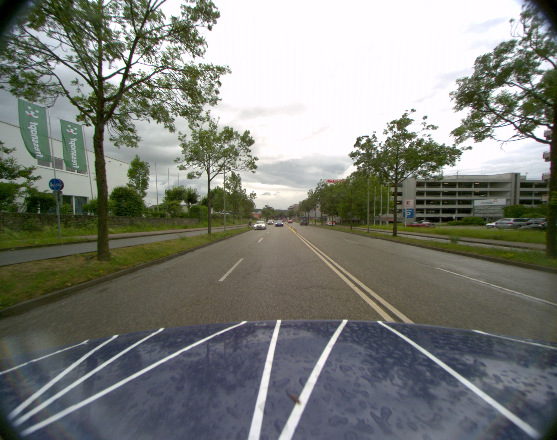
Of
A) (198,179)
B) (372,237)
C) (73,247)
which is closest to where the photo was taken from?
(73,247)

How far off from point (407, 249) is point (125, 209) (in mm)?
24049

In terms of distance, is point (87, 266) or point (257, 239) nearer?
point (87, 266)

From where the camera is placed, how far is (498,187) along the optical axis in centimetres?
6861

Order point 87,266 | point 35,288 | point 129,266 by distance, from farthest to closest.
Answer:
1. point 129,266
2. point 87,266
3. point 35,288

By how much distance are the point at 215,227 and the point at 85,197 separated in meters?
16.6

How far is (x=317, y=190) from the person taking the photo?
145 ft

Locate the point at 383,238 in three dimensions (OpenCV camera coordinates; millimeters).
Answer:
(8679, 1371, 16352)

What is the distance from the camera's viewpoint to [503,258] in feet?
25.8

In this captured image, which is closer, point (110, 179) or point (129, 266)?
point (129, 266)

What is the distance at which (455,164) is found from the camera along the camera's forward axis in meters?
14.8

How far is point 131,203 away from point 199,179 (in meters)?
9.29

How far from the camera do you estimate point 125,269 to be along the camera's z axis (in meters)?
6.42

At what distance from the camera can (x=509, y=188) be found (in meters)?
66.2

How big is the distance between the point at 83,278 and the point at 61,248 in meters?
5.87

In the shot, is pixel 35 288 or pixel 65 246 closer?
pixel 35 288

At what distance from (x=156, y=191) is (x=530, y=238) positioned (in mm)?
39042

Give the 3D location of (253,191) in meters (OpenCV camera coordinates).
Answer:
(-4.53, -5.47, 34.60)

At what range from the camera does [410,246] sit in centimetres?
1229

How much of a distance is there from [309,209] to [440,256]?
54568 millimetres

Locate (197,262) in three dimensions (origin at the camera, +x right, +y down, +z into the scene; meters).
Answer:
(-3.45, 1.68, 8.20)

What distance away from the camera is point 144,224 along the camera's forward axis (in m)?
20.0

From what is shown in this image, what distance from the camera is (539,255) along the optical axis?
754 cm
